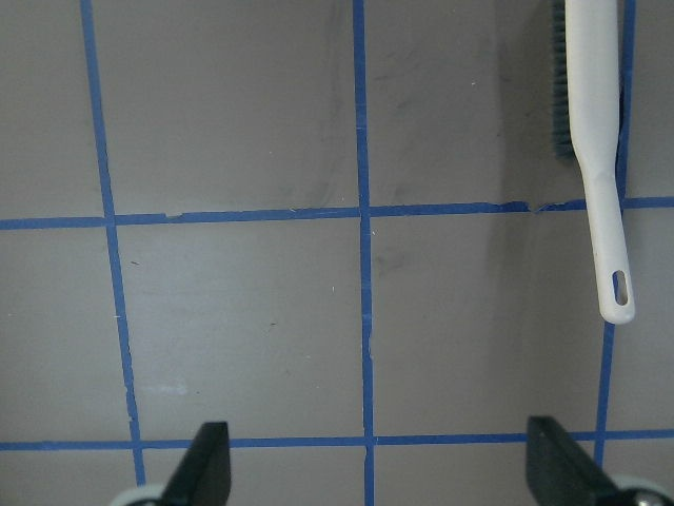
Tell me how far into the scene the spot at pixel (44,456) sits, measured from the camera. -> 522 millimeters
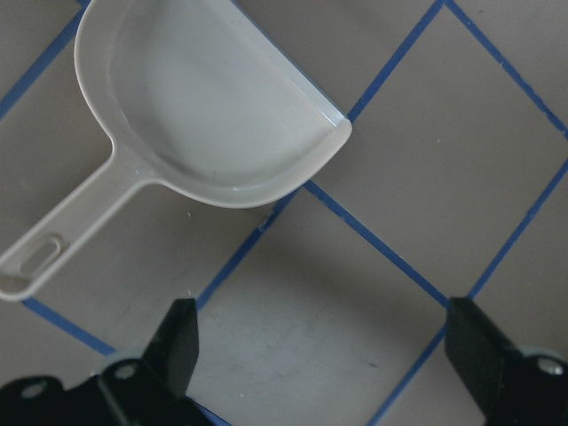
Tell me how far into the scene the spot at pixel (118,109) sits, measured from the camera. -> 357 millimeters
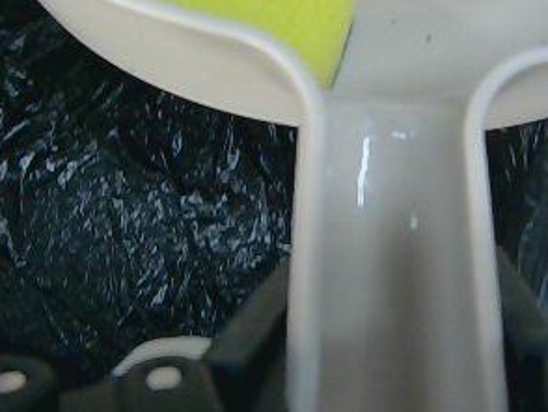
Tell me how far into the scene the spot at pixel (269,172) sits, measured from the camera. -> 413 millimeters
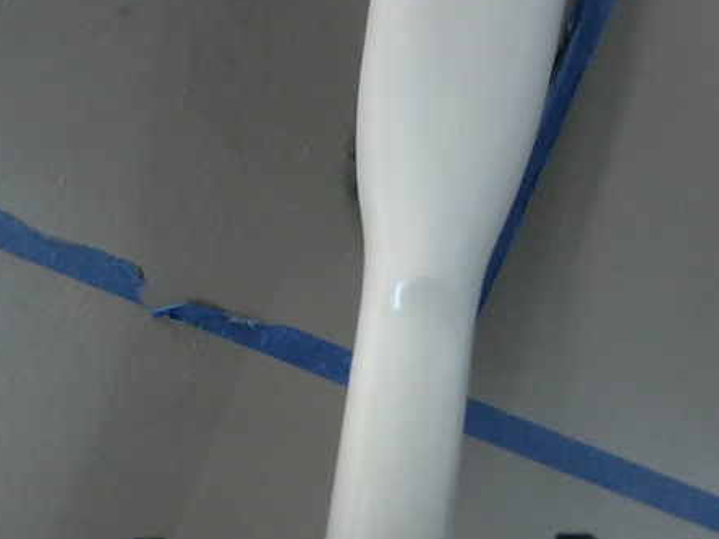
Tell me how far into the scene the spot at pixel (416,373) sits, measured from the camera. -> 158 millimeters
